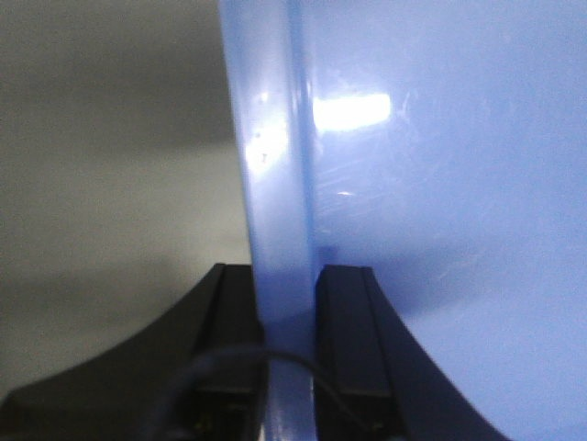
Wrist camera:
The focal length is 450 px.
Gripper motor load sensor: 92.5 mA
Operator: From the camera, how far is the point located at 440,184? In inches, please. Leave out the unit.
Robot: 5.0
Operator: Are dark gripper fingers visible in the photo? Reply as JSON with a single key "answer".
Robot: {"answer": "yes"}
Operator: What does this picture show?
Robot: A close-up of a smooth, shiny light-blue object with a rim or edge running between two dark gripper fingers, against a blurry grey-beige background.
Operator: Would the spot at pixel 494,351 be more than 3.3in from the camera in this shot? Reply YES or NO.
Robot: YES
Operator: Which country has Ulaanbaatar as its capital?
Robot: Mongolia
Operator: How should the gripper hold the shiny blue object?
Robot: Grip it gently but firmly by its edge, since its smooth surface may be slippery.
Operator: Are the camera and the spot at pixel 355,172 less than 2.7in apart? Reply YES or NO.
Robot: NO
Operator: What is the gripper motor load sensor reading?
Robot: 92.5 mA
